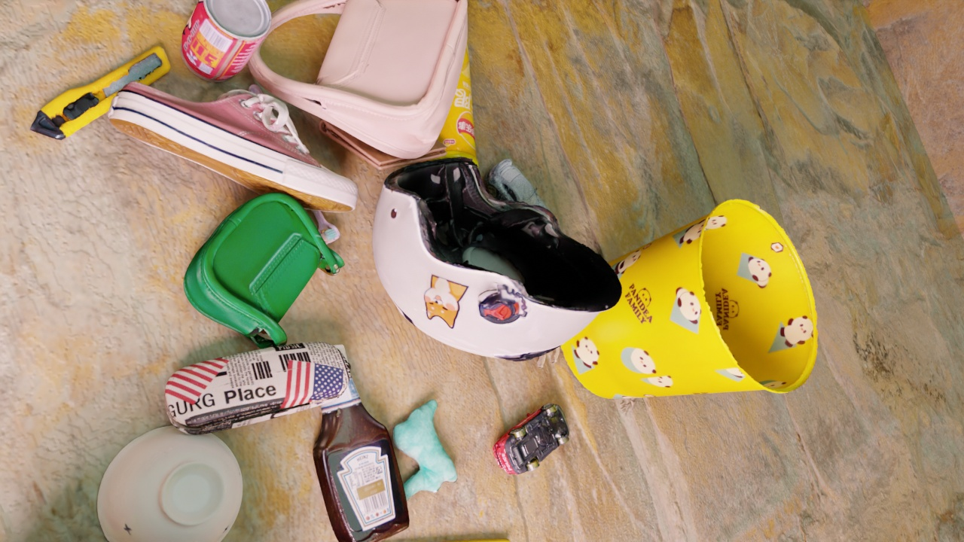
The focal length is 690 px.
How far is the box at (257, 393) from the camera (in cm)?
63.1
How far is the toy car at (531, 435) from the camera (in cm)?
82.9
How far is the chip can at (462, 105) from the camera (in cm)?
87.6
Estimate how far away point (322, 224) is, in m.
0.74
